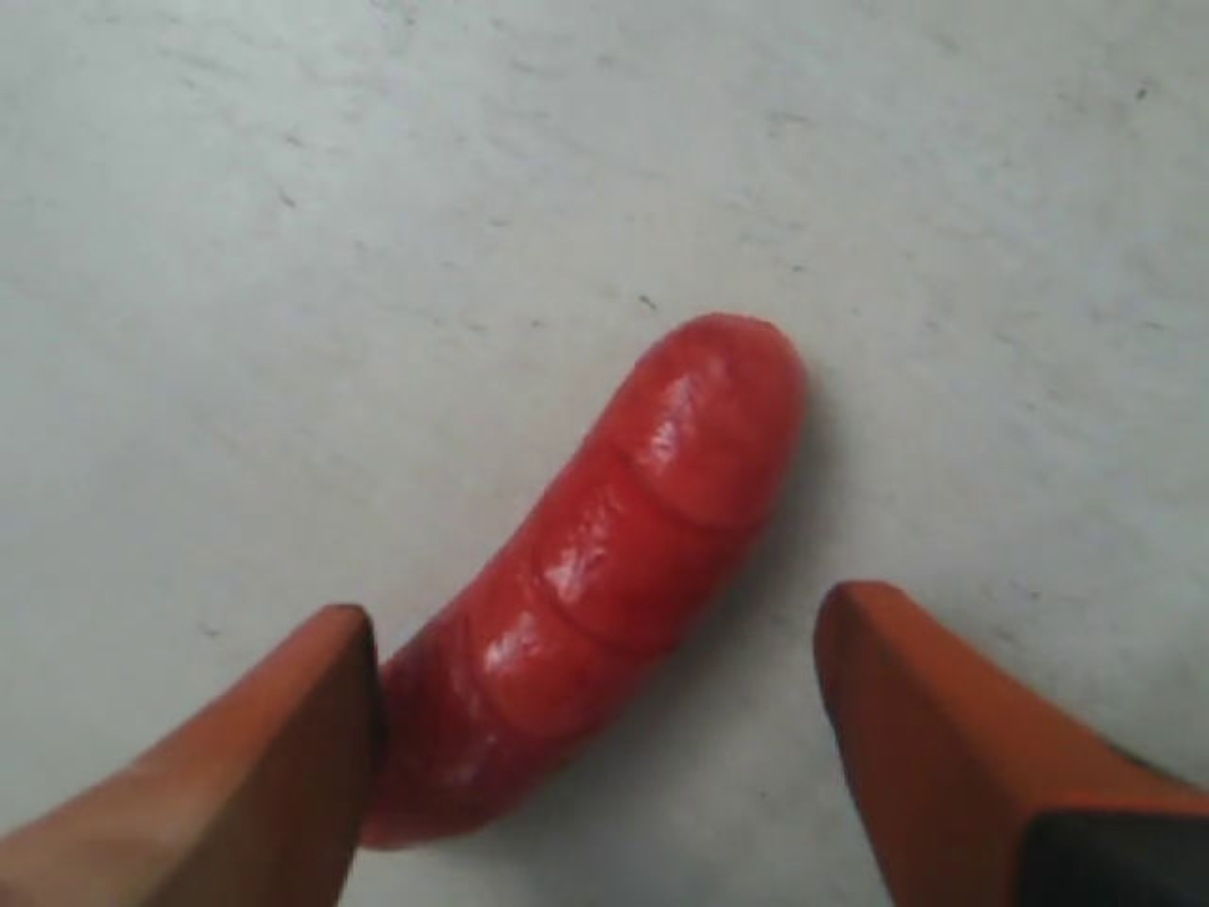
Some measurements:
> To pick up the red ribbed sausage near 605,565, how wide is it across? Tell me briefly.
Best guess: 2.6 centimeters.
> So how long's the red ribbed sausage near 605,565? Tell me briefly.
close to 8.9 centimeters
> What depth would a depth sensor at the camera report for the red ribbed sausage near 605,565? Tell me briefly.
Maybe 12.1 centimeters.
